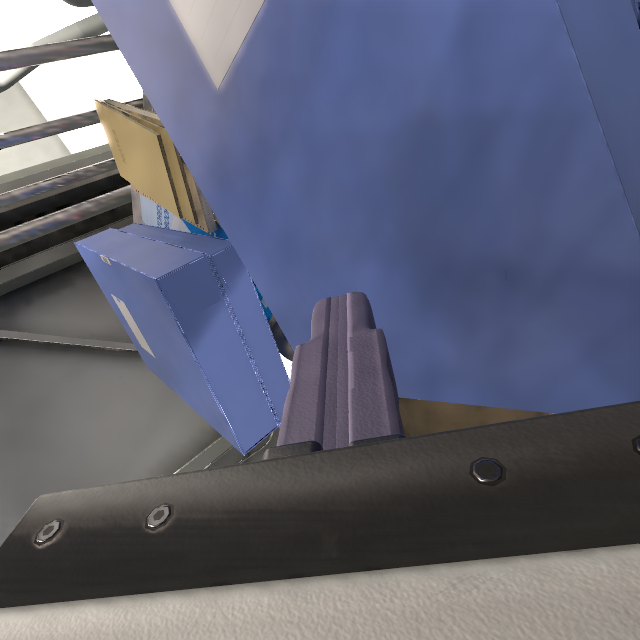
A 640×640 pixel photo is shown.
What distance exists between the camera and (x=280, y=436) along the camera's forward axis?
91mm

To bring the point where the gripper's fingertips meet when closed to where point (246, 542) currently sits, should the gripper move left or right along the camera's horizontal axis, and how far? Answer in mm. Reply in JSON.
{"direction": "left", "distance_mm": 20}

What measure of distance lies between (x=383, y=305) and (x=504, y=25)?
124mm

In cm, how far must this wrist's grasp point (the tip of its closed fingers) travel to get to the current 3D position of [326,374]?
4.9

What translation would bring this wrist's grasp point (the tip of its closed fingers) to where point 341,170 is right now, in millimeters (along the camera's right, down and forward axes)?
(0, -66, 28)

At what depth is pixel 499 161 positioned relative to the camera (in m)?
0.128

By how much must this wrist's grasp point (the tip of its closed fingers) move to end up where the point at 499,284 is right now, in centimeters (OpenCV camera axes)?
(5.8, -1.2, -0.1)

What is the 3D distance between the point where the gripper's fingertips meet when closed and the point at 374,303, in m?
0.063

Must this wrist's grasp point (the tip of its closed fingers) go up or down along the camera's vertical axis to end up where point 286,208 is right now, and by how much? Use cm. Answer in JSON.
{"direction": "up", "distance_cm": 6.2}

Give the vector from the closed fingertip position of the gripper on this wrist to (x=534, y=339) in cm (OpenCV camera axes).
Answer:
(7.2, 0.8, 0.0)

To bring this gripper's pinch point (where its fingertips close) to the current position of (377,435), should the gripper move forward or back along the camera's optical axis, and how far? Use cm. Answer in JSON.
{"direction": "back", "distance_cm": 7.0}

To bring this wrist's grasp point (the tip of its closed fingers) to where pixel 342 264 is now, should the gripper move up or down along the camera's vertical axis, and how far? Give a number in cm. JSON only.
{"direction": "up", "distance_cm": 2.9}

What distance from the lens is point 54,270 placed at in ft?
2.534

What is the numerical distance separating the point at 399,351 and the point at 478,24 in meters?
0.145

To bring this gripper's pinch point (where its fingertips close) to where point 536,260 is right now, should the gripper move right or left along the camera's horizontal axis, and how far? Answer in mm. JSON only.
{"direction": "right", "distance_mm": 64}

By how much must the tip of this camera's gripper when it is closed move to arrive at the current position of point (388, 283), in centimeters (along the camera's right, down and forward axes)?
(2.4, -1.7, 4.4)

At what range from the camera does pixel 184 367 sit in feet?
1.517

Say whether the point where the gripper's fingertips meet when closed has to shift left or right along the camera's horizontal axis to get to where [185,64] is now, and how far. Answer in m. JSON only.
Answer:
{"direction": "left", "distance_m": 0.085}

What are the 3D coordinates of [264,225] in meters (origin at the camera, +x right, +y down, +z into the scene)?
(-0.035, -0.059, 0.252)

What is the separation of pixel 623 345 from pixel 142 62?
0.302 metres
